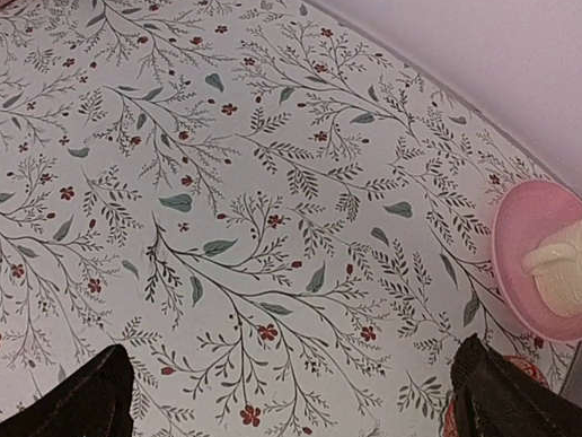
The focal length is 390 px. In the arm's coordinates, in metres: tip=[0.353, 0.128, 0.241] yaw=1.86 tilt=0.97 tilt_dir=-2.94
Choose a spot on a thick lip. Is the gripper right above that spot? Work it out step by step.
Thick lip: at (501, 283)
Where the gripper would land: (259, 373)
Offset right in the image ≈ 0.236 m
Offset up in the image ≈ 0.065 m
Image right, in the arm's axes = (cos(yaw), sin(yaw)) = (cos(1.86), sin(1.86)) = (-0.285, 0.958)
Image up, in the arm's axes = (-sin(yaw), cos(yaw)) = (-0.958, -0.285)
Move = offset right · image right + offset up · image up = 0.236 · (-0.285, 0.958) + 0.065 · (-0.958, -0.285) = (-0.130, 0.208) m
New position = tip + move = (0.353, 0.128) + (-0.130, 0.208) = (0.223, 0.336) m
Length of the move = √((-0.130)² + 0.208²) = 0.245 m
Lined up (within 0.02 m)? 0.245 ≥ 0.02, so no
